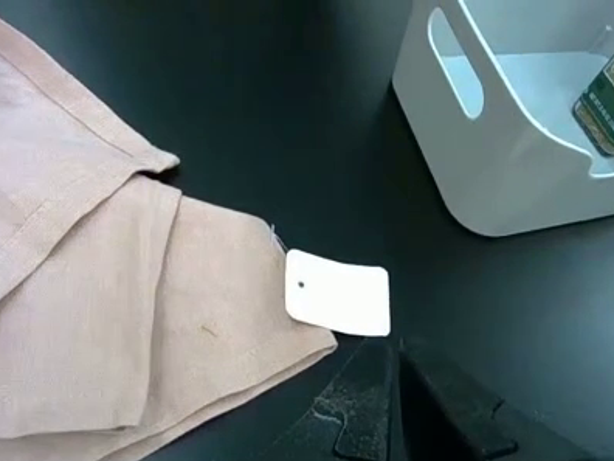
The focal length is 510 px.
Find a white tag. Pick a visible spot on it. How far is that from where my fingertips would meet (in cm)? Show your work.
Where the fingertips would meet: at (404, 360), depth ≈ 10.9 cm
White tag: at (335, 292), depth ≈ 22.3 cm
Ahead = object depth - fingertip depth = 22.3 - 10.9 = 11.4 cm
Right of the fingertips ≈ -1.9 cm
Down from the fingertips ≈ -1.0 cm
Total distance = sqrt(ahead^2 + right^2 + down^2) = sqrt(11.4^2 + (-1.9)^2 + (-1.0)^2) = 11.6 cm
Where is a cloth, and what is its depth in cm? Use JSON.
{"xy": [76, 325], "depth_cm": 18.2}
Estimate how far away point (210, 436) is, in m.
0.19
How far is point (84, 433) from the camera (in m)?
0.17
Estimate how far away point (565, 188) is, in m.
0.22
